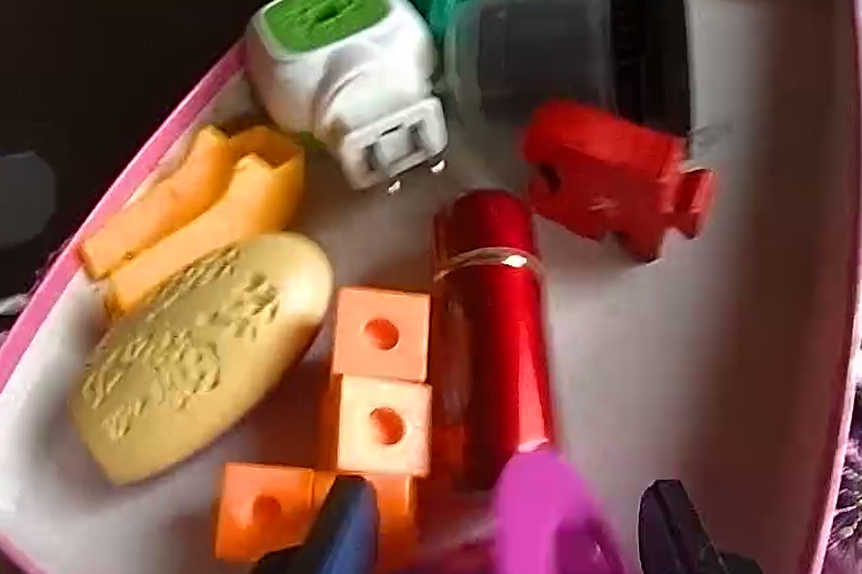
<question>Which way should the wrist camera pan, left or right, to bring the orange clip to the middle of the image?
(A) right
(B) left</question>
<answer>B</answer>
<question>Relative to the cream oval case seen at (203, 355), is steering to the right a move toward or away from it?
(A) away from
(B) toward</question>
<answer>A</answer>
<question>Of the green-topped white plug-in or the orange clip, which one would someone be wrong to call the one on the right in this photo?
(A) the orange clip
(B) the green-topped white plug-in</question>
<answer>A</answer>
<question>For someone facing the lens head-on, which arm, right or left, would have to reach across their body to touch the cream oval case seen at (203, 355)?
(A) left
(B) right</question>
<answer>A</answer>
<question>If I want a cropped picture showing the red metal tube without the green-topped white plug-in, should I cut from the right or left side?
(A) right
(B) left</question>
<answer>B</answer>
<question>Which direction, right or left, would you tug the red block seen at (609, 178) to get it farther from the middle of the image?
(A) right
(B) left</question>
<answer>A</answer>
